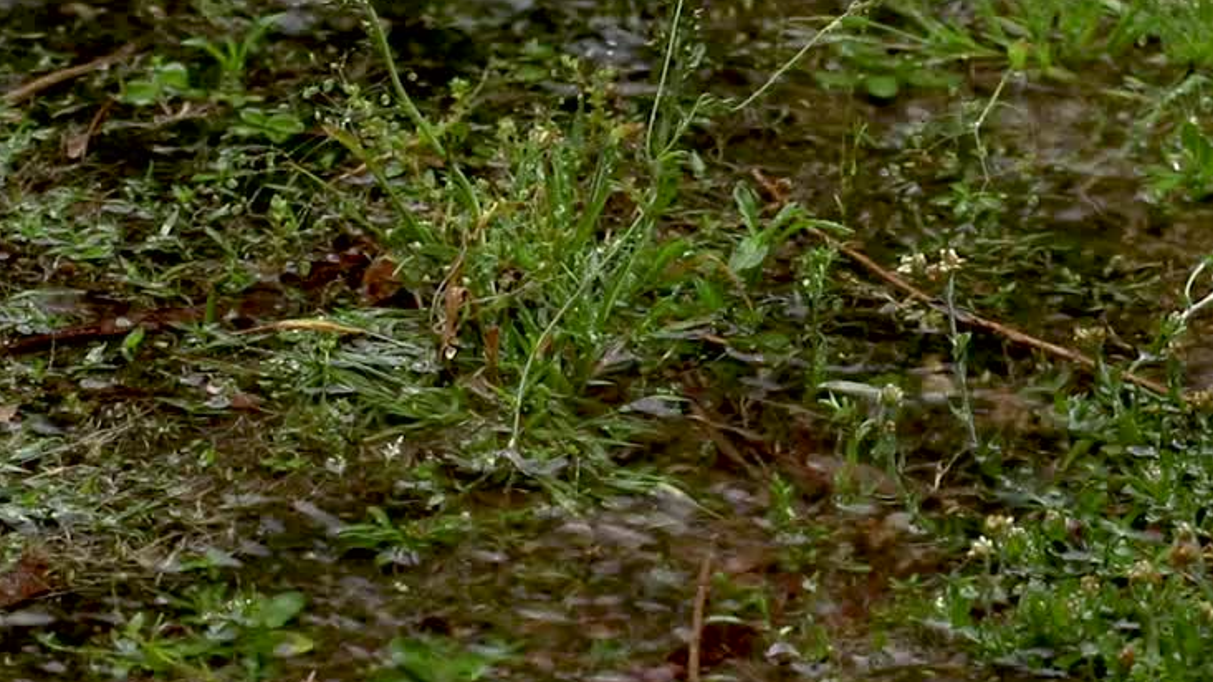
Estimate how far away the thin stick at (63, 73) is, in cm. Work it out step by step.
Edge pixels: (4, 98), (136, 48)
Physical span ≈ 21.0 cm
Apparent span = sqrt((136 - 4)^2 + (98 - 48)^2) = 141 px
Focal length ≈ 2540 px
Depth = focal length * physical span / apparent span = 2540 * 21.0 / 141 = 378.3 cm
